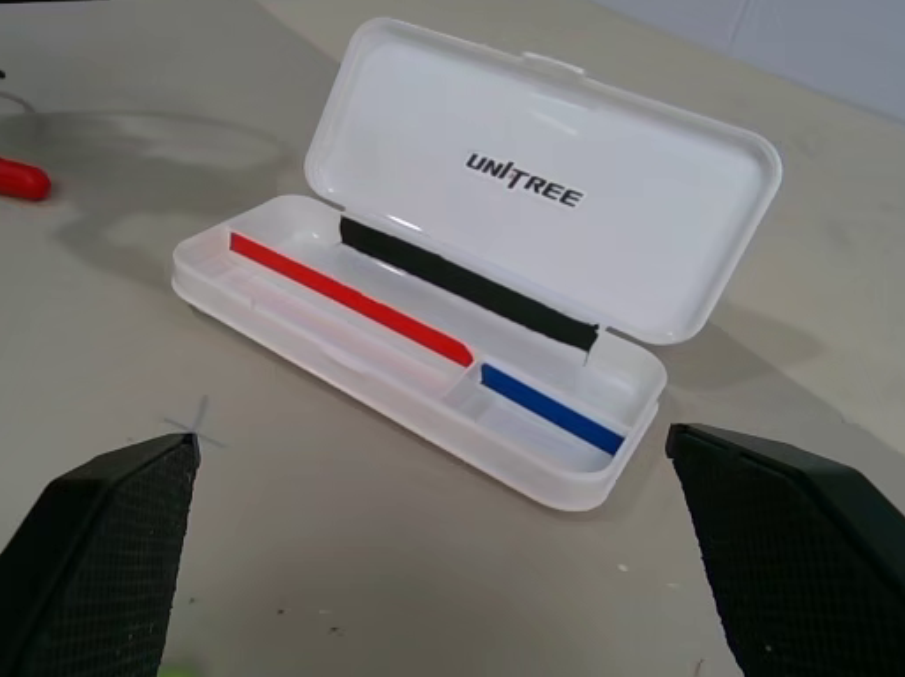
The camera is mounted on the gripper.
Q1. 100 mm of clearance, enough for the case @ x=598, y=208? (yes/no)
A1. No.

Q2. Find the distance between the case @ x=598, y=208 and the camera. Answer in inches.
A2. Approximately 10.8 in.

